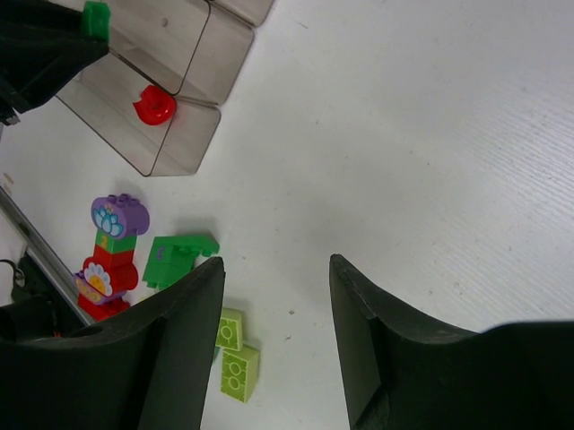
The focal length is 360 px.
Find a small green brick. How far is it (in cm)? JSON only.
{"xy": [239, 371], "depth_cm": 34.2}
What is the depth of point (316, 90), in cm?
29.5
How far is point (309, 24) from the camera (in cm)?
29.0
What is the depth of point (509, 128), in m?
0.233
